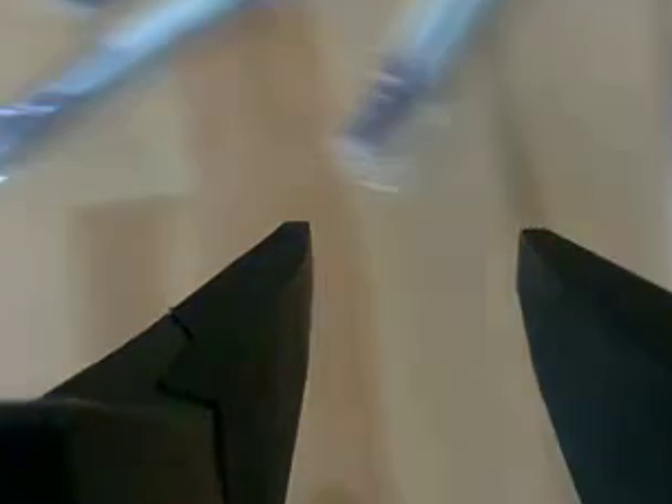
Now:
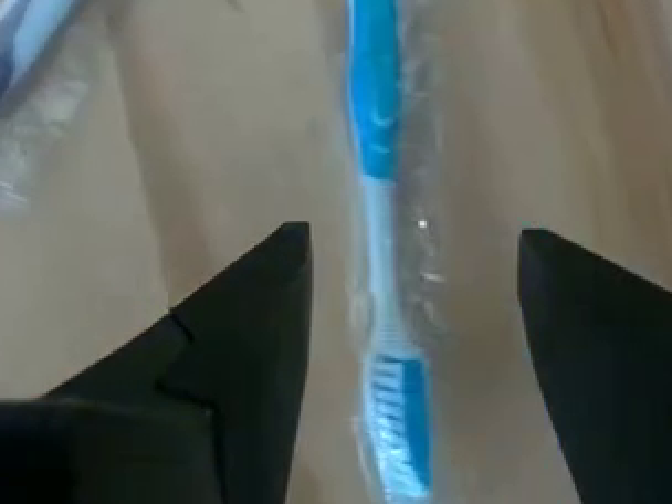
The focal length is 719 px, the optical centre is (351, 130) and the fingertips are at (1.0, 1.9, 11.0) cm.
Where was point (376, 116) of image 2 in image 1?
out of view
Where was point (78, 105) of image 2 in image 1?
[455, 113]
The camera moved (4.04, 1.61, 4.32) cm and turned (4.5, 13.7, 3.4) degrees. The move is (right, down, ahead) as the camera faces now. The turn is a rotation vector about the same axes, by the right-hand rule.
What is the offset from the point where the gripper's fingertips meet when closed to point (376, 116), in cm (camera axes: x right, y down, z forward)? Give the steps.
Same point in image 1: out of view, so can't triangulate
Estimated depth ≈ 15.3 cm
Right of the camera = (x - centre x) * depth / focal length = (376 - 351) * 15.3 / 719 = 0.5 cm
Down from the camera = (y - centre y) * depth / focal length = (116 - 130) * 15.3 / 719 = -0.3 cm
From the fingertips = (right, down, depth) - fingertips = (0.5, -0.3, 15.3) - (1.0, 1.9, 11.0) = (-0.5, -2.2, 4.3) cm
Between the fingers? no
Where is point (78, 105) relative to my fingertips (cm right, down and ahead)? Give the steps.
Same point in image 1: (455, 113)
Lens distortion: small
Corrected for the turn = (455, 113) rotated by (-4.5, -13.7, -3.4) degrees = (283, 169)
Shift in x = 283 - 78 = 205 px
Pixels from centre = 283 - 351 = -68 px
Depth = (focal length * move right - pixels from centre * move ahead) / shift = (719 * 4.04 - (-68) * 4.32) / 205 = (2904.76 - (-293.76)) / 205 = 3198.52 / 205 = 15.6 cm
Right of the camera = (x - centre x) * depth / focal length = (78 - 351) * 15.6 / 719 = -5.9 cm
Down from the camera = (y - centre y) * depth / focal length = (105 - 130) * 15.6 / 719 = -0.5 cm
From the fingertips = (right, down, depth) - fingertips = (-5.9, -0.5, 15.6) - (1.0, 1.9, 11.0) = (-6.9, -2.4, 4.6) cm
Between the fingers? no
